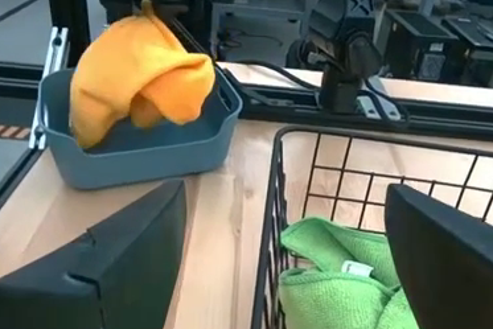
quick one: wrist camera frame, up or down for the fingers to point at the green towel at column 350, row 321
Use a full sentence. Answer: In the camera picture, the jaws need to travel toward the green towel at column 350, row 321 by going down.
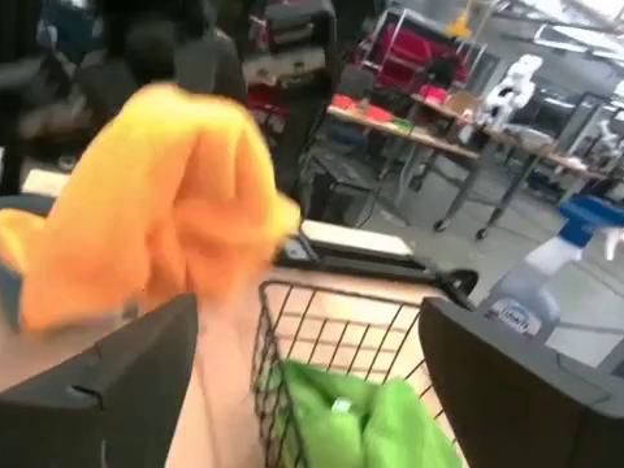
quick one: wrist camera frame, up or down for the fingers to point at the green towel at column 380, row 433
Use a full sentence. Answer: In the camera picture, the jaws need to travel toward the green towel at column 380, row 433 by going down.
